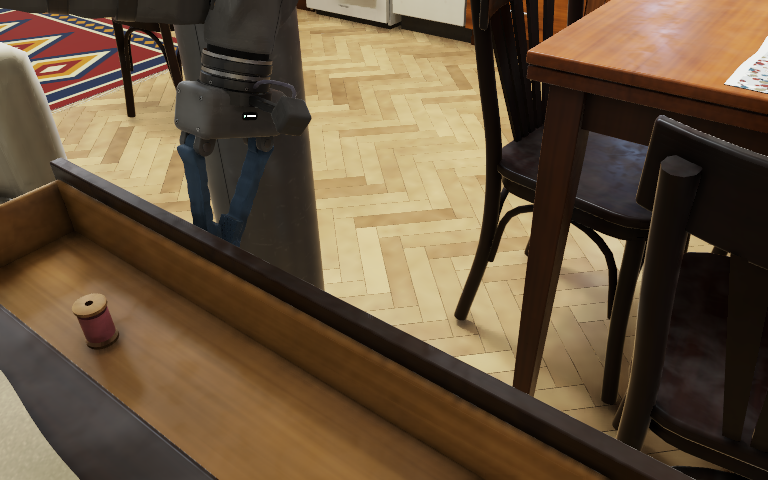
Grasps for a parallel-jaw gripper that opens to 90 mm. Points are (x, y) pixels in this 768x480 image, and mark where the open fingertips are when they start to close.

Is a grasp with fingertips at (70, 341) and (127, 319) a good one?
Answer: Yes

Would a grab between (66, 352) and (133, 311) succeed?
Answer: Yes

